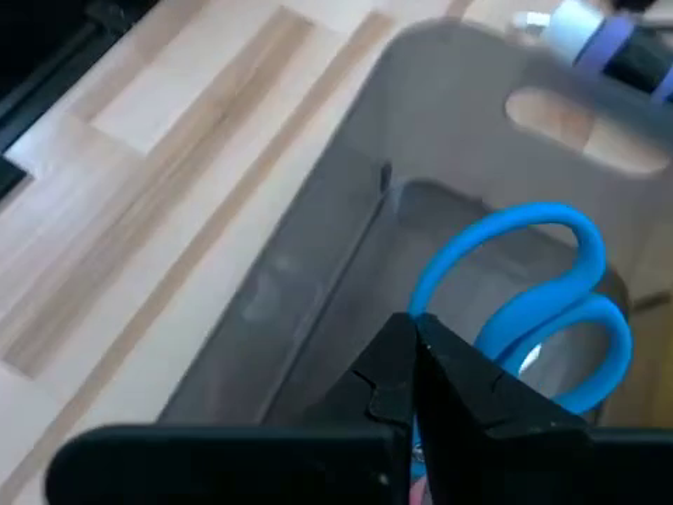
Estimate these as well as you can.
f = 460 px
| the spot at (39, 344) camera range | 0.19 metres. |
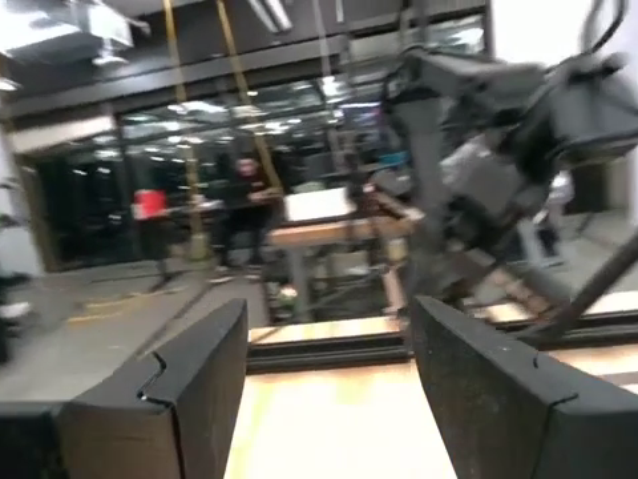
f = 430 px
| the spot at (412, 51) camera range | 0.56 metres. |
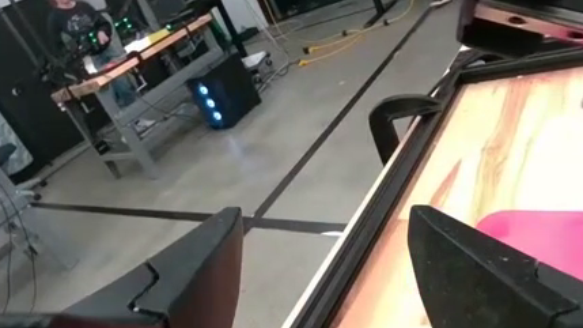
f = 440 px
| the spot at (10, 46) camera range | 4.49 metres. |
